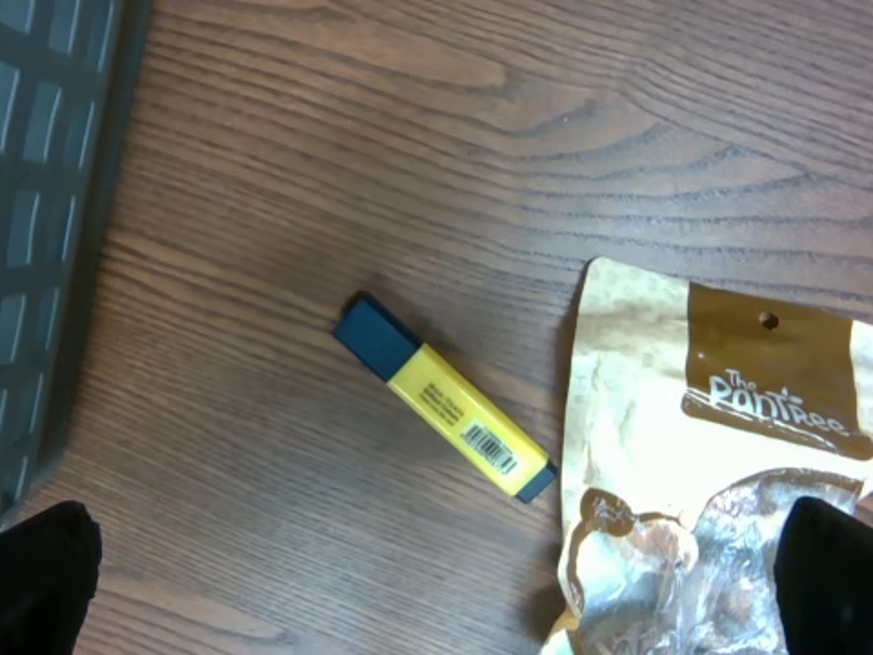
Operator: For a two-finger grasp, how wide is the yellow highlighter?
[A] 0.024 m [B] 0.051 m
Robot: A
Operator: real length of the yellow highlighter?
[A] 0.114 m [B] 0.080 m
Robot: A
